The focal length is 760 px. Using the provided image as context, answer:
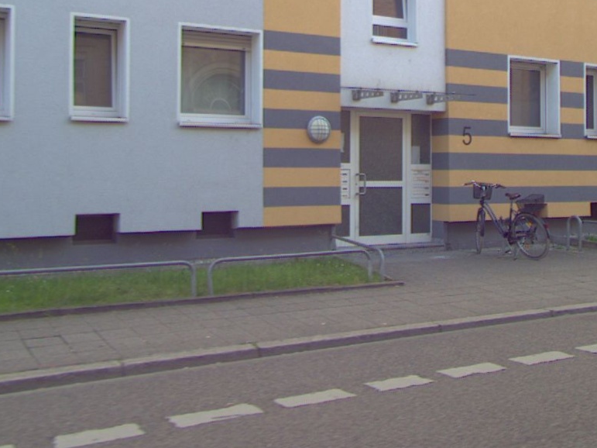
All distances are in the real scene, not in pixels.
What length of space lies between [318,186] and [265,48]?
7.05 feet

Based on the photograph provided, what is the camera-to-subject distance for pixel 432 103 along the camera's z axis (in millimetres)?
12535

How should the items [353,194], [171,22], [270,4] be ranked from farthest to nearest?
[353,194] → [270,4] → [171,22]

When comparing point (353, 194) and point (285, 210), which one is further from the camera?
point (353, 194)

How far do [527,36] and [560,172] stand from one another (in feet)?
8.17

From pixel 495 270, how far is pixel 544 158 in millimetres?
4439

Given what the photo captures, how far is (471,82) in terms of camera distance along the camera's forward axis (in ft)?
42.0

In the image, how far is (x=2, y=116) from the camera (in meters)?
9.41

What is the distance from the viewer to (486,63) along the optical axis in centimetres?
1296

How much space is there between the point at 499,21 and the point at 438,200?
129 inches

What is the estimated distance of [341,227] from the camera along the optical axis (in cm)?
1227

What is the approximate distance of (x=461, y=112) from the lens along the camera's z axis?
12.7 meters

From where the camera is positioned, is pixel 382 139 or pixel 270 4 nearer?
pixel 270 4

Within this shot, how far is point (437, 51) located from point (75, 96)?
591 centimetres

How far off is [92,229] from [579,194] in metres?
8.86

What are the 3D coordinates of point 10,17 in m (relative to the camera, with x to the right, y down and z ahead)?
(-3.56, -2.46, 9.45)

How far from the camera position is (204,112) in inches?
435

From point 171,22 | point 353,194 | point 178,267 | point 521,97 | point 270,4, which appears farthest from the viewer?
point 521,97

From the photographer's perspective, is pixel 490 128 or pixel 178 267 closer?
pixel 178 267

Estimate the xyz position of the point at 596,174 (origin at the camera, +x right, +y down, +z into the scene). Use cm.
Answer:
(573, -90, 1436)

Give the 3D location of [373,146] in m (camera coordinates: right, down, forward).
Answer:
(1.26, -1.24, 12.53)

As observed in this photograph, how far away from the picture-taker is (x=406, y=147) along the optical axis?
507 inches

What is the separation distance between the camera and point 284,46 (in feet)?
36.6
